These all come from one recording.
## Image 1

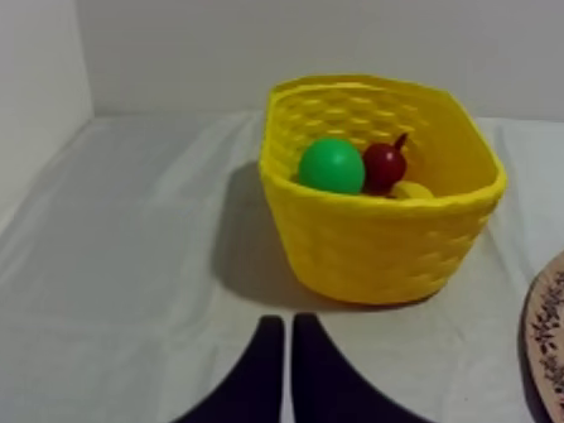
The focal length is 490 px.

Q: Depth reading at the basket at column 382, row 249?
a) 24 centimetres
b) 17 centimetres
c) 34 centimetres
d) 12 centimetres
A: c) 34 centimetres
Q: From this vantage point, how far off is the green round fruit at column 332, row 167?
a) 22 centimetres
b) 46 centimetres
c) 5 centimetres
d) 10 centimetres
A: b) 46 centimetres
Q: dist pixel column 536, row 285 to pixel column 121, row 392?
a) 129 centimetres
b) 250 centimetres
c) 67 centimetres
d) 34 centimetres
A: d) 34 centimetres
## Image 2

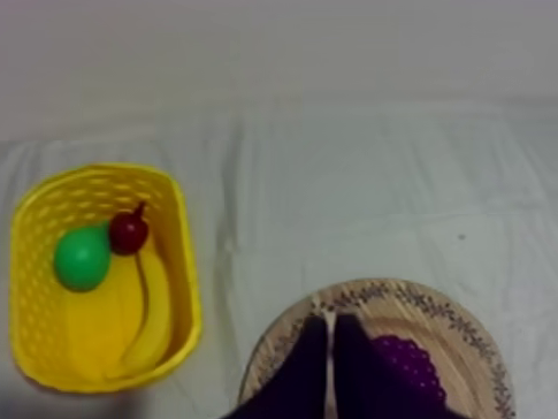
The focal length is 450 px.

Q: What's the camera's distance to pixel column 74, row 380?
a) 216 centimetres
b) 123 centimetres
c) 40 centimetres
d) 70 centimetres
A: c) 40 centimetres
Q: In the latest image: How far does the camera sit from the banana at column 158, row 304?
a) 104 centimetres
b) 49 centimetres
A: b) 49 centimetres
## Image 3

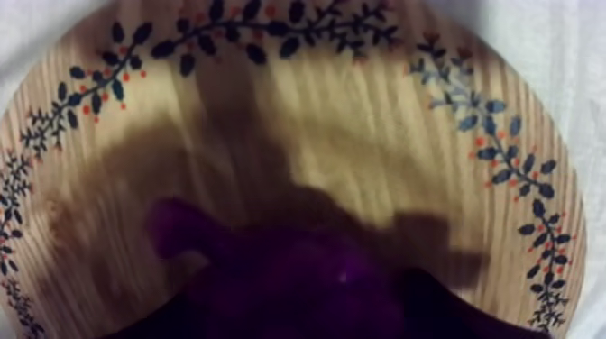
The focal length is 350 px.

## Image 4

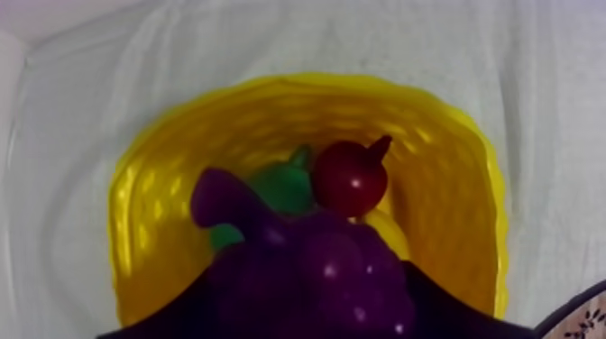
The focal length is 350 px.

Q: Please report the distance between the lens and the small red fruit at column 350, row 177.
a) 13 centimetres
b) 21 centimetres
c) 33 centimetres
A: b) 21 centimetres
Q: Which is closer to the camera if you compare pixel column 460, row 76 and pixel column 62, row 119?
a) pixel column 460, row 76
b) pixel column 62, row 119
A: a) pixel column 460, row 76
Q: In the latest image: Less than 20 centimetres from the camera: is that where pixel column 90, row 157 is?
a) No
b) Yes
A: a) No
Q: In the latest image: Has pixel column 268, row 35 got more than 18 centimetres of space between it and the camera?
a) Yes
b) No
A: a) Yes
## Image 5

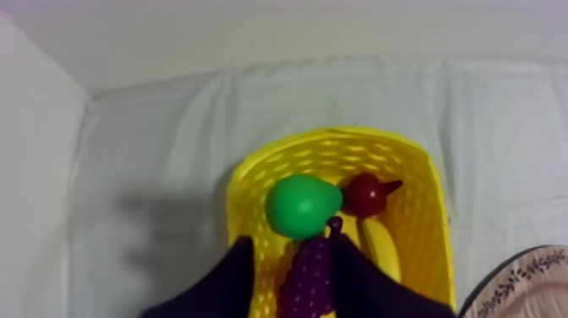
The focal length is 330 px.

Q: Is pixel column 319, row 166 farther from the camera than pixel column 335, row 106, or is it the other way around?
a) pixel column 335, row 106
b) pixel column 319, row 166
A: a) pixel column 335, row 106
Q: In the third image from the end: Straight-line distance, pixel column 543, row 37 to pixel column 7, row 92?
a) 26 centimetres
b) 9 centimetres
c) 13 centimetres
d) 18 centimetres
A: a) 26 centimetres
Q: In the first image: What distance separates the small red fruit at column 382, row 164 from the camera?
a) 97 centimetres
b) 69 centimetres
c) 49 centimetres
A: c) 49 centimetres
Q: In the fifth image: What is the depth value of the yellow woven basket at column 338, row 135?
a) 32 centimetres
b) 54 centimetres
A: a) 32 centimetres
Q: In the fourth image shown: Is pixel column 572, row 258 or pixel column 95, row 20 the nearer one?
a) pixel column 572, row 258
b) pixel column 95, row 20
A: a) pixel column 572, row 258
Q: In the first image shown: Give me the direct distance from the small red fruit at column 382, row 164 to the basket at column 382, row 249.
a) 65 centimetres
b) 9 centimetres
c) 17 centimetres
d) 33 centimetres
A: c) 17 centimetres
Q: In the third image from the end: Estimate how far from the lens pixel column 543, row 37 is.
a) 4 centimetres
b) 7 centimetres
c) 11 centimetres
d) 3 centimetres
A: c) 11 centimetres
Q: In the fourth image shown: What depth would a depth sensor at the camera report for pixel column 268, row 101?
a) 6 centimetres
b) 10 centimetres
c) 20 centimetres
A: c) 20 centimetres
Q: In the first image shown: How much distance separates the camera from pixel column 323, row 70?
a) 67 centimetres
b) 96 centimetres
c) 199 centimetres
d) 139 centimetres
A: a) 67 centimetres
